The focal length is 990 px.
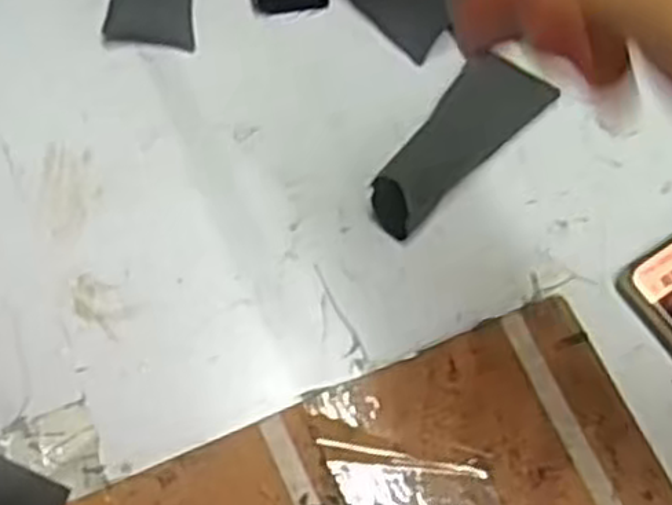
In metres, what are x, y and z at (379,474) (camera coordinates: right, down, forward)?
(0.017, 0.087, 0.383)

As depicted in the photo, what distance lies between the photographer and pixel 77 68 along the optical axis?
469 mm

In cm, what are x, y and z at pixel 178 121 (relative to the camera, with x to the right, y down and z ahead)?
(-7.2, -5.9, 45.9)

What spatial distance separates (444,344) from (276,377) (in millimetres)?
71

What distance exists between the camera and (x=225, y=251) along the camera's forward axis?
1.412ft

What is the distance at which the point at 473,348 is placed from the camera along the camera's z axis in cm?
40.5

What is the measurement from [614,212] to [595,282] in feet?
0.113

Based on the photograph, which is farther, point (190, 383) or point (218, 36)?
point (218, 36)

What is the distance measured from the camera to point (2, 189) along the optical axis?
0.440 m

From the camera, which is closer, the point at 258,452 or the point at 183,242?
the point at 258,452

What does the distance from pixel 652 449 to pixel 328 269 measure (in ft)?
0.501

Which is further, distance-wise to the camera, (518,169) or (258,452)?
(518,169)

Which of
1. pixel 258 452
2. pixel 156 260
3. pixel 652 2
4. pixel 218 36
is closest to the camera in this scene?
pixel 652 2

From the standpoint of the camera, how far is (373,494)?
1.241 feet

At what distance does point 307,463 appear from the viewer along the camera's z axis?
1.251ft

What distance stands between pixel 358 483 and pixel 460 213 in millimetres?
134

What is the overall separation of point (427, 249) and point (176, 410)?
12.9cm

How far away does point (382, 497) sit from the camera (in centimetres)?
37.8

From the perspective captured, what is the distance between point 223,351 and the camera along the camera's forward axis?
0.413 meters

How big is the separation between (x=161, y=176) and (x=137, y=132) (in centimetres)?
2.6

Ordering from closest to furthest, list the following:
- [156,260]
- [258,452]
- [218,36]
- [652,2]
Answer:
1. [652,2]
2. [258,452]
3. [156,260]
4. [218,36]

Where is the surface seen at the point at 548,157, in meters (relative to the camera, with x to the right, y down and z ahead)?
(0.097, -0.043, 0.455)

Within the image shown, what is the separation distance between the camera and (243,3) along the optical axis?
1.596 feet
